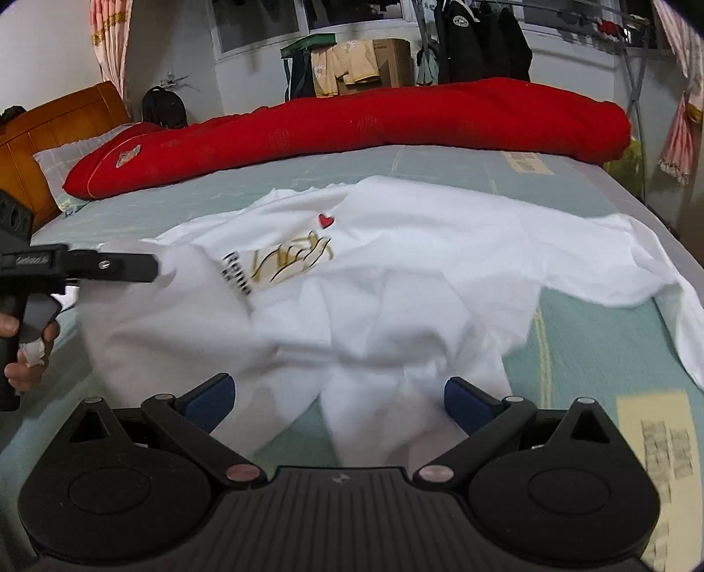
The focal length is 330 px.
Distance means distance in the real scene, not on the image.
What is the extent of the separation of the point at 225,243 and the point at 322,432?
0.211m

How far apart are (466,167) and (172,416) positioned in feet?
1.743

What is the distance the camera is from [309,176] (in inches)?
20.36

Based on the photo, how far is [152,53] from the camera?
56.71 inches

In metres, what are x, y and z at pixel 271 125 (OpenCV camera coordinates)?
(-0.165, -0.400, 0.654)

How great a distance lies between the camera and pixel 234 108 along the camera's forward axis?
229.7 centimetres

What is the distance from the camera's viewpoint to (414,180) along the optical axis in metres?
0.441

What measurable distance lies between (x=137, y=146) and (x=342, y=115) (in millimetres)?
776

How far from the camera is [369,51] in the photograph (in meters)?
1.361

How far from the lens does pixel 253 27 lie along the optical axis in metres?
1.832

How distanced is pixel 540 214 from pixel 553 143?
0.454 meters

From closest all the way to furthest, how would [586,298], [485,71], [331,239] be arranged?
[586,298] → [331,239] → [485,71]

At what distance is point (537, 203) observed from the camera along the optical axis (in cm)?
35.0

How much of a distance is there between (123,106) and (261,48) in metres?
1.245

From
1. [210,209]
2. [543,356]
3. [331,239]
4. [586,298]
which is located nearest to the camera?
[543,356]

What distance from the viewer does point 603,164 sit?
1.699 ft

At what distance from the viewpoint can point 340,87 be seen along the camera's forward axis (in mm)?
1529

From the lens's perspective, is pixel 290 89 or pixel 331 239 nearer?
pixel 331 239

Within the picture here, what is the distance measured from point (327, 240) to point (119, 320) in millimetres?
189

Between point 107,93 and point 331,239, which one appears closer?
point 331,239

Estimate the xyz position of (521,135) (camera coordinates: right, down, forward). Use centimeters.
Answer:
(35.6, -33.5, 52.8)

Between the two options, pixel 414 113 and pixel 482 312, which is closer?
pixel 482 312

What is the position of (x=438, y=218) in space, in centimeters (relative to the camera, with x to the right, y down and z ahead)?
(7.9, -7.0, 26.0)
